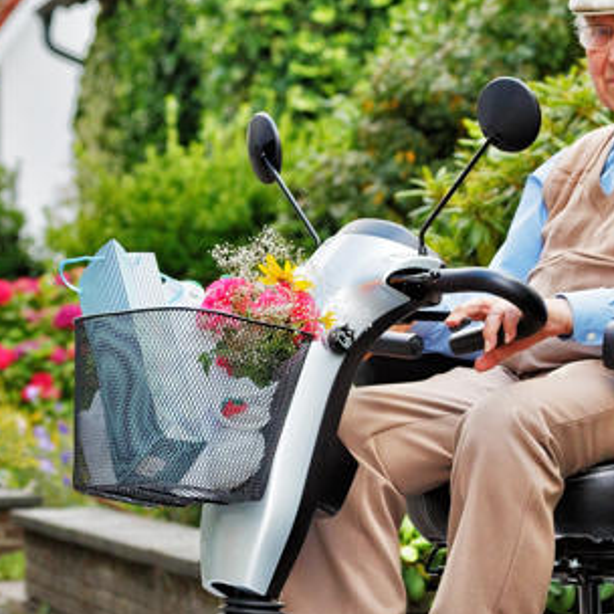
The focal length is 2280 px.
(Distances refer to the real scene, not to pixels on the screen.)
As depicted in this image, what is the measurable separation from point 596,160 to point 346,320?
0.88 meters

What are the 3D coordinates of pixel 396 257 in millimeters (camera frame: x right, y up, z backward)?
(167, 92, -4234)

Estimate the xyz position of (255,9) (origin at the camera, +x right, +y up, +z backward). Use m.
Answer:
(-0.38, 2.18, -16.71)

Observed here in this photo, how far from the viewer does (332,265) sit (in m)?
4.27

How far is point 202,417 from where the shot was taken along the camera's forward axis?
404cm

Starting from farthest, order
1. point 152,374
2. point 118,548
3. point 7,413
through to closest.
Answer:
point 7,413 → point 118,548 → point 152,374

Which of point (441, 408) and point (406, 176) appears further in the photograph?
point (406, 176)

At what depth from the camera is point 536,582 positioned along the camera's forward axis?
4.15 meters

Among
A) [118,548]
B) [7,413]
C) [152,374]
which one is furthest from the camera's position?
[7,413]

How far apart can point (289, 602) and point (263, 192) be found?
881 cm

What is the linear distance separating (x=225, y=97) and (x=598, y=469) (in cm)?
1308

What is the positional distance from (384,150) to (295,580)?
5004 millimetres

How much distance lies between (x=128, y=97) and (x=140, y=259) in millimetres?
16159

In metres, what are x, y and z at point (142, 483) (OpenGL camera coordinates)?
(-0.29, -0.31, -4.03)

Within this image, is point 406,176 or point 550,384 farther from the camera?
point 406,176

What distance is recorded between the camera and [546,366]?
15.3 feet

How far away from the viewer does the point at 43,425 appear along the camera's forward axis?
13691 mm

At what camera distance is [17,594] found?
36.9 feet

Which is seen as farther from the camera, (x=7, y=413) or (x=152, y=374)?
(x=7, y=413)

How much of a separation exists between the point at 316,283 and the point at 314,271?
4 centimetres

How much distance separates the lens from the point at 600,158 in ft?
15.7

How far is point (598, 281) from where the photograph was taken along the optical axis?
4.62 m

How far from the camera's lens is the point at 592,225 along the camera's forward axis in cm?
472
